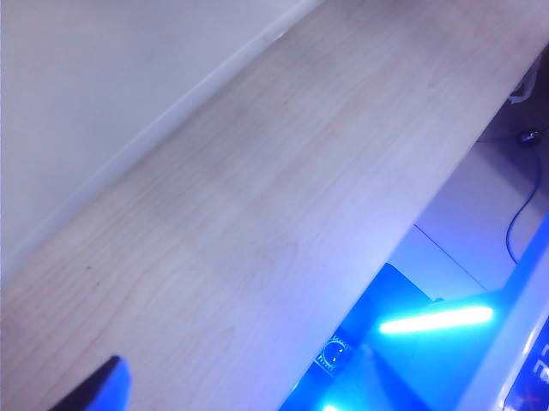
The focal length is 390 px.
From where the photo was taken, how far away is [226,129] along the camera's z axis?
0.878 feet

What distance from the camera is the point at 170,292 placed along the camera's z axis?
0.770 ft

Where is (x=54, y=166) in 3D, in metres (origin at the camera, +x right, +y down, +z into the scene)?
(-0.106, -0.019, 0.182)

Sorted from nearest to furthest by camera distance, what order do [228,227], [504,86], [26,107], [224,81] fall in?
1. [26,107]
2. [224,81]
3. [228,227]
4. [504,86]

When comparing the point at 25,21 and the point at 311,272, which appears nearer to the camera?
the point at 25,21

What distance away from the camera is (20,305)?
0.21 m

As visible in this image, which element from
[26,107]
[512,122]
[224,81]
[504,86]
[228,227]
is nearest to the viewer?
[26,107]

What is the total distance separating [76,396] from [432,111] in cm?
30.6

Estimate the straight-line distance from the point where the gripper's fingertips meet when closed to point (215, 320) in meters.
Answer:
0.15

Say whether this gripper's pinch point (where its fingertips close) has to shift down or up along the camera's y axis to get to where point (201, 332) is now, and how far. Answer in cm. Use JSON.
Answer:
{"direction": "down", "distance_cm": 3.8}

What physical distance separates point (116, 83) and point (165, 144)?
2.44 inches

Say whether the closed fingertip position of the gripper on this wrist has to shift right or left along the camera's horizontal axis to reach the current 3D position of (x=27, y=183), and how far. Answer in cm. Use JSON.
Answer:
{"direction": "left", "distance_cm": 10.6}

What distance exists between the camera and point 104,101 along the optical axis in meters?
0.19

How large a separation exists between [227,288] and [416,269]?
3.014 ft

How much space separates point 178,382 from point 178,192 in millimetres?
113

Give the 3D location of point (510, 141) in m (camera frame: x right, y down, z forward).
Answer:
(0.728, -0.207, 1.244)

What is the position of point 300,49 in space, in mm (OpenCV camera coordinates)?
(14, -120, 297)

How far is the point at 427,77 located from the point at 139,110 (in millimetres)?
233

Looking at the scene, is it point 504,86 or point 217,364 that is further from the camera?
point 504,86

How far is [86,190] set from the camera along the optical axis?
0.18m

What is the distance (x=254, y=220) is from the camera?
0.843 ft

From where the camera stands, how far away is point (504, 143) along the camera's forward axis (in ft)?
4.06

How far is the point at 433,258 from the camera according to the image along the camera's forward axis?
3.550 ft

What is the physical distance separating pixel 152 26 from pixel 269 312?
178 mm

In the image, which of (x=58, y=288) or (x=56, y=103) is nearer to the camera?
(x=56, y=103)

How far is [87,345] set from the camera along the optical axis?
0.22 m

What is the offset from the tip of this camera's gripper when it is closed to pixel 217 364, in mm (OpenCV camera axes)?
(-29, 56, 136)
